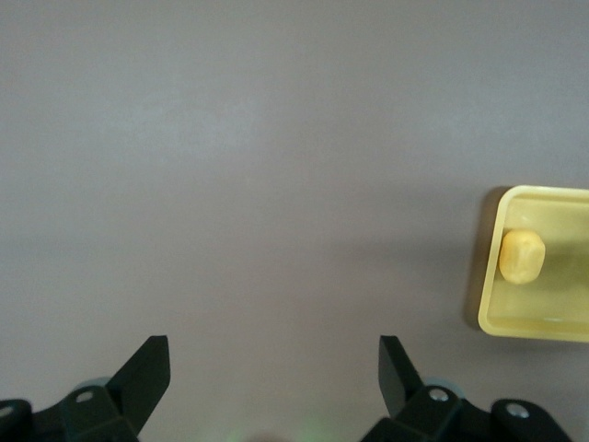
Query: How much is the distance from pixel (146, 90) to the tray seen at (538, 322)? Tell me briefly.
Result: It comes to 773 millimetres.
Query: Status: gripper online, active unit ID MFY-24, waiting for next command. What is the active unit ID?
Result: The active unit ID is MFY-24.
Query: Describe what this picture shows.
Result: A yellow tray holding a small rounded yellow object sits on a plain grey surface, with two black gripper fingers at the bottom of the view.
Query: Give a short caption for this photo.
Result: Gripper above a yellow tray
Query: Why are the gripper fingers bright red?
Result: They aren't red; the gripper fingers are black.
